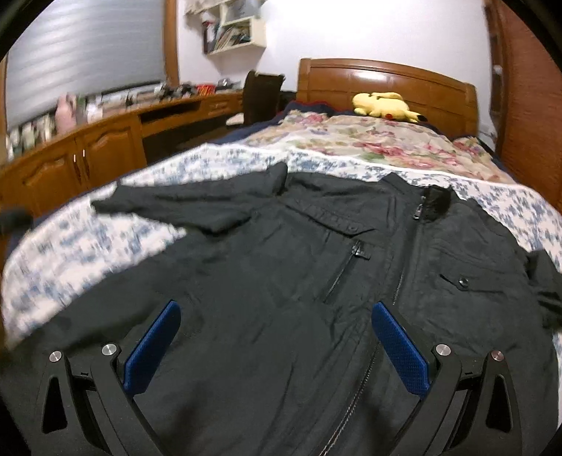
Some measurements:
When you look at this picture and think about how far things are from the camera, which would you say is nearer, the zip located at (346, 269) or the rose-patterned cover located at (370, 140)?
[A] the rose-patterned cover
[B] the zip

B

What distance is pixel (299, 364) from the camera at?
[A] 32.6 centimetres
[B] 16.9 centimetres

B

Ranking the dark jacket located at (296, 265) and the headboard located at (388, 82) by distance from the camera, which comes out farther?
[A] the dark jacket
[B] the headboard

B

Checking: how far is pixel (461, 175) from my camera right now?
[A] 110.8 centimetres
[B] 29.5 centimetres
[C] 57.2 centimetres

C

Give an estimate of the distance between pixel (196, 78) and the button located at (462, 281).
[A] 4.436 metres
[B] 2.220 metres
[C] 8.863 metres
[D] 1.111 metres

B

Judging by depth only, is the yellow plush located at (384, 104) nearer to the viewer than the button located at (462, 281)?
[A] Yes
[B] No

B

